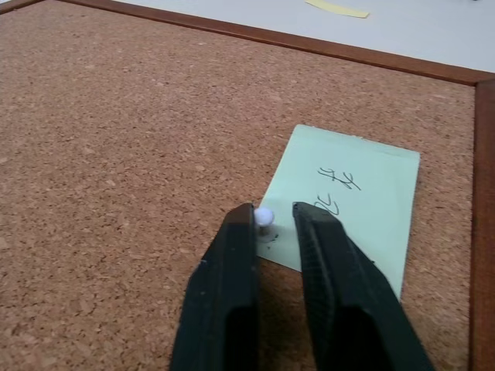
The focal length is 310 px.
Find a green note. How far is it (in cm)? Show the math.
Position in the image: (356, 178)
Opposite edges: (267, 189), (410, 225)
Size in pixels = √((410 − 267)² + (225 − 189)²) = 147 px
True size ≈ 5.1 cm
Depth = focal length × true size / size in pixels = 310 × 5.1 / 147 = 10.8 cm
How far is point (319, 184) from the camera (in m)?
0.116
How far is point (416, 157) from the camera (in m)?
0.121
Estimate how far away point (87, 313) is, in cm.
8.6
